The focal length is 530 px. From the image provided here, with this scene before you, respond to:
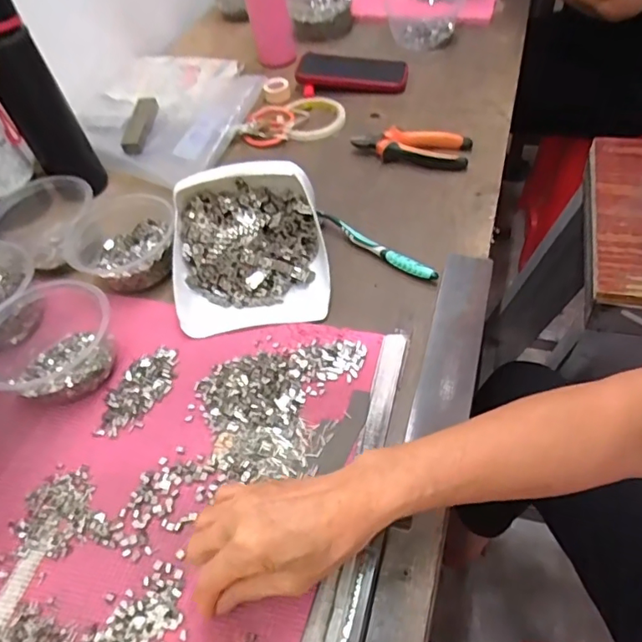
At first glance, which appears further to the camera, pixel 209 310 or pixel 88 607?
pixel 209 310

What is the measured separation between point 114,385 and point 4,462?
0.341 feet

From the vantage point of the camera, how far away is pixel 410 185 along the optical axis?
650mm

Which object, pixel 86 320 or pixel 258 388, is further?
pixel 86 320

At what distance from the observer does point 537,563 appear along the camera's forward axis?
0.974 meters

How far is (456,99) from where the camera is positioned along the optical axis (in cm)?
78.6

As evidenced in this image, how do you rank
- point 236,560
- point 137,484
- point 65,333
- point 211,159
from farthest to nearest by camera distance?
point 211,159 > point 65,333 > point 137,484 > point 236,560

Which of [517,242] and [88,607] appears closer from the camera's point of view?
[88,607]

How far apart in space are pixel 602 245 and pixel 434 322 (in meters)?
0.246

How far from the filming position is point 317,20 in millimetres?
934

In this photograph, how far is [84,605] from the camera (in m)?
0.390

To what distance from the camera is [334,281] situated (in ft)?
1.860

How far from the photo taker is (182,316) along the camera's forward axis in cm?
53.8

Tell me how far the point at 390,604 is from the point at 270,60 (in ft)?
2.720

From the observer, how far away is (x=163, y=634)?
14.52 inches

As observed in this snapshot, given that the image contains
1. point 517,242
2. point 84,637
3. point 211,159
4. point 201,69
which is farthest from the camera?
point 517,242

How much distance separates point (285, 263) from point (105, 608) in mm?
328

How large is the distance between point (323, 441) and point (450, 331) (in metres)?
0.162

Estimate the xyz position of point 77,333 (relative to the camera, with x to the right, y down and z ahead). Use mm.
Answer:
(-231, 12, 538)

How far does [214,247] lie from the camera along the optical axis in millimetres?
560

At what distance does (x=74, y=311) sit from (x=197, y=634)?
31.7 cm

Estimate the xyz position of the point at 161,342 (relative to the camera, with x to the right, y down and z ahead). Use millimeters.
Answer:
(-151, 21, 532)

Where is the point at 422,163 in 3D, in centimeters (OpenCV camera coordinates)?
(13.1, -20.0, 67.1)
